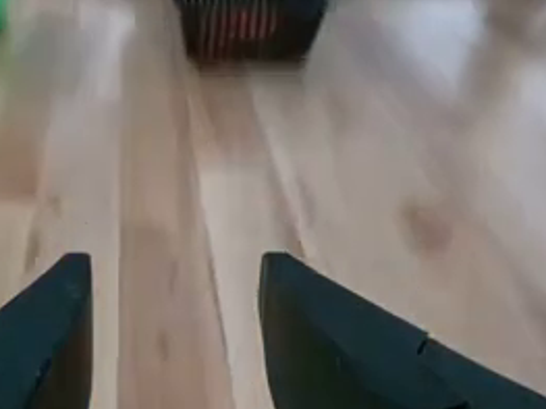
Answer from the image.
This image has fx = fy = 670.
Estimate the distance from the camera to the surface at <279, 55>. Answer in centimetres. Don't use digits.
Forty-nine centimetres.
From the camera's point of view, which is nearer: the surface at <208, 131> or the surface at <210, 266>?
The surface at <210, 266>.
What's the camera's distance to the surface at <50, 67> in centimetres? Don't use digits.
Forty-six centimetres.
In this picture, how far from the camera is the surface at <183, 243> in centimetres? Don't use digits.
Thirty-two centimetres.
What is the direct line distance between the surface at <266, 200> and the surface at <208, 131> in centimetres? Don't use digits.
Seven centimetres.
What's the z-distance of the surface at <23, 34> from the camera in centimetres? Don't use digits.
Fifty centimetres.
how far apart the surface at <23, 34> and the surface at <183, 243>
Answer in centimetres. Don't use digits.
Twenty-eight centimetres.
